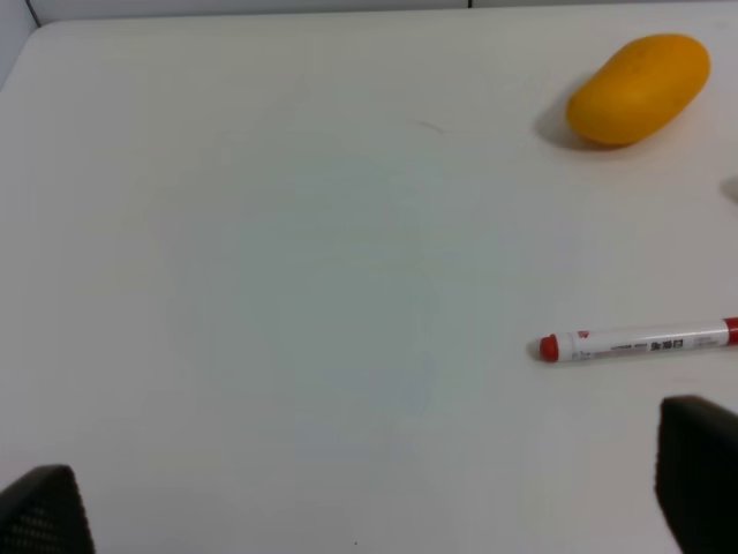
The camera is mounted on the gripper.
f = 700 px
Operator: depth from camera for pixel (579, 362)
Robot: 404 mm
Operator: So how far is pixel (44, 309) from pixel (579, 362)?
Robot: 323 mm
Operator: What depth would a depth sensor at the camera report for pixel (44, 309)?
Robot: 435 mm
